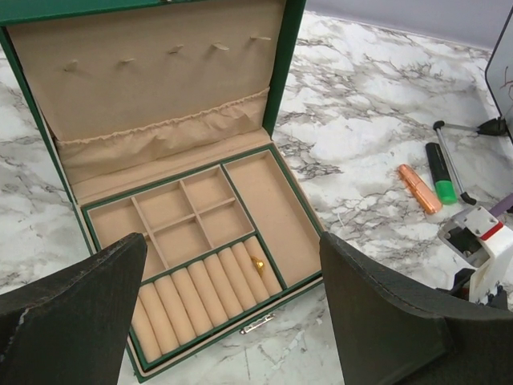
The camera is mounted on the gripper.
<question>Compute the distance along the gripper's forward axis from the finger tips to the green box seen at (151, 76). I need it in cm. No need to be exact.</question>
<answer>18 cm</answer>
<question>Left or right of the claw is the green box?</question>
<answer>left</answer>
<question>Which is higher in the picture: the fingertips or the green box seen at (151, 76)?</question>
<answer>the green box seen at (151, 76)</answer>
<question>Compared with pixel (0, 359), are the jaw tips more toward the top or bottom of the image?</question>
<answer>top</answer>
